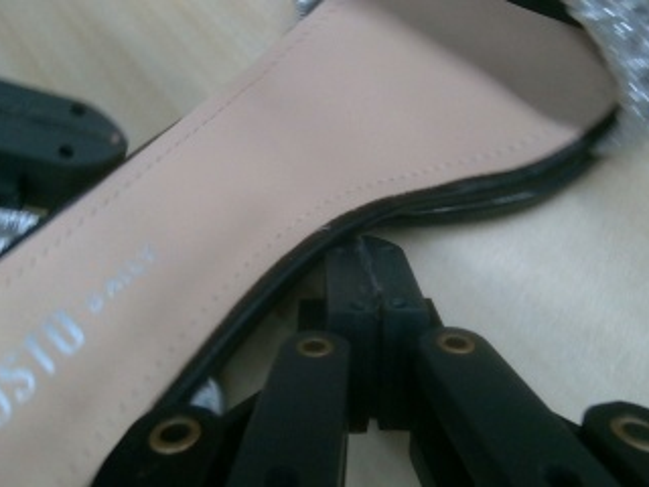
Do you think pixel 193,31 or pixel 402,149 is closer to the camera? pixel 402,149
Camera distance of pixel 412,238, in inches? about 4.5 inches
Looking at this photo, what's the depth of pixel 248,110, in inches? about 3.9 inches
